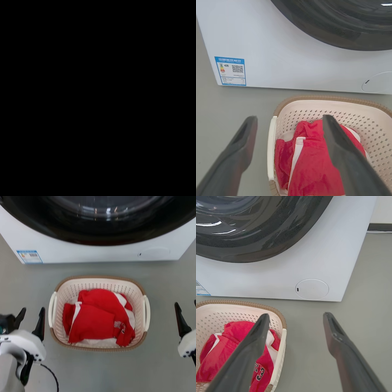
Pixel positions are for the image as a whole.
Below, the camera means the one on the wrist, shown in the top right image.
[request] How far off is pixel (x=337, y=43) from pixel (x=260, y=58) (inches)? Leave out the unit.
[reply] 8.1
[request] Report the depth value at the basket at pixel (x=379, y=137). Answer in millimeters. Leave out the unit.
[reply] 431
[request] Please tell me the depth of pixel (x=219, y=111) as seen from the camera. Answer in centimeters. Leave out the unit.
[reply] 49.8
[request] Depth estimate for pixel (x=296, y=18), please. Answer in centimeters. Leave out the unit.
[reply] 32.0
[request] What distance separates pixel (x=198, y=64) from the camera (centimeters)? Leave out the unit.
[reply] 58.3
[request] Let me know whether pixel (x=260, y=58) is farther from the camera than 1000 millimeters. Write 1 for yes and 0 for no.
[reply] 0
